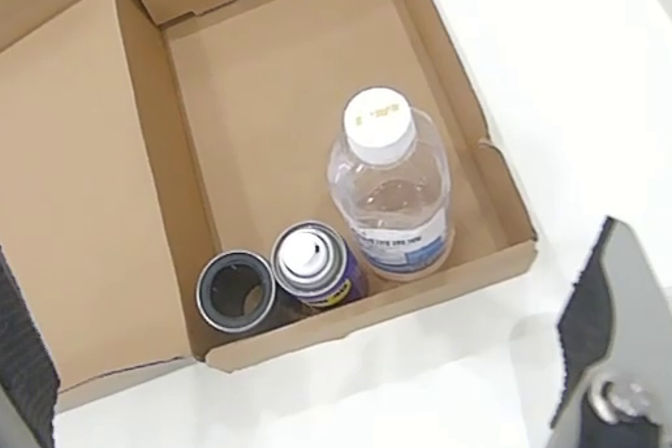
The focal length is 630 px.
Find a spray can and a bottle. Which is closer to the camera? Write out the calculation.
Spray can: at (317, 267), depth ≈ 34.0 cm
Bottle: at (391, 181), depth ≈ 29.4 cm
Depths: 29.4 < 34.0
Closer to the camera: bottle
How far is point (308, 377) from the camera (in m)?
0.425
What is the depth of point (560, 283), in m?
0.408
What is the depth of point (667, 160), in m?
0.418
